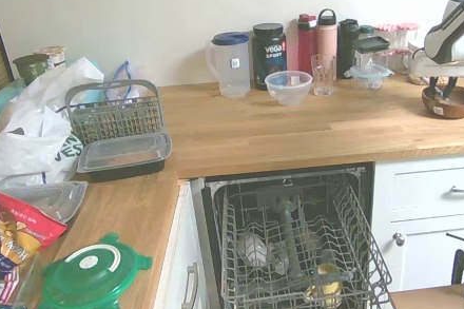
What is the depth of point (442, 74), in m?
1.248
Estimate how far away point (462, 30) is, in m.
0.961
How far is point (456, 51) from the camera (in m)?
1.039
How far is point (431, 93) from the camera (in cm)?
130.7
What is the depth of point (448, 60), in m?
1.059
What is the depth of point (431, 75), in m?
1.255
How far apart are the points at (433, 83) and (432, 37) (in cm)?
26.9
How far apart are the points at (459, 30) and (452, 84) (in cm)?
35.4
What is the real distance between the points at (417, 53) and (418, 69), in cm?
5.0
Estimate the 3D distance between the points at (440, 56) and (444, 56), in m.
0.010
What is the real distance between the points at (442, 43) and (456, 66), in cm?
23.9
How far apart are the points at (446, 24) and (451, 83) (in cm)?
33.0
